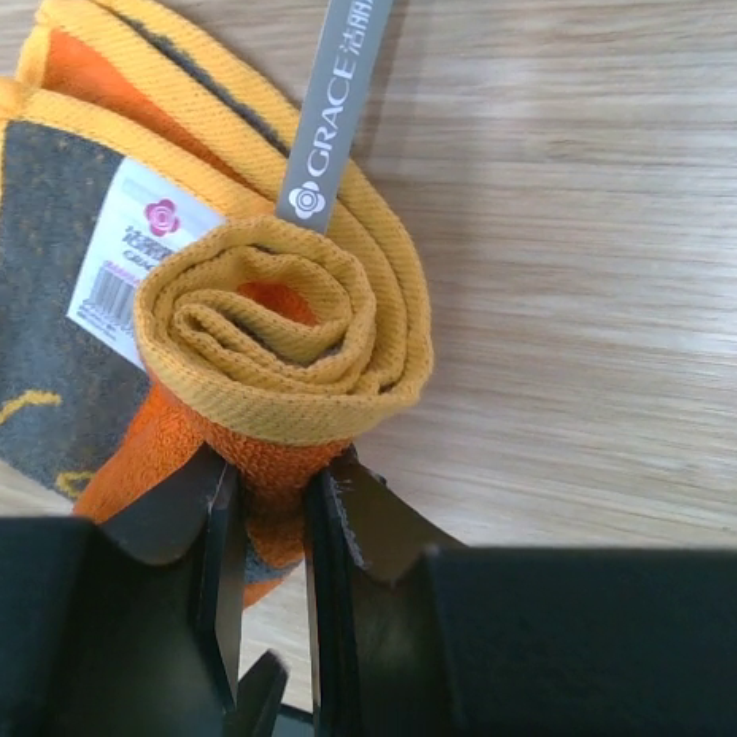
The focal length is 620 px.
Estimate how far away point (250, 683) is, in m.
0.182
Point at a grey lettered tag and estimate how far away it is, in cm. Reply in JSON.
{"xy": [354, 50], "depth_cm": 12.4}
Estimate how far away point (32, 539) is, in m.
0.034
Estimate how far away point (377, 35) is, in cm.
12.4
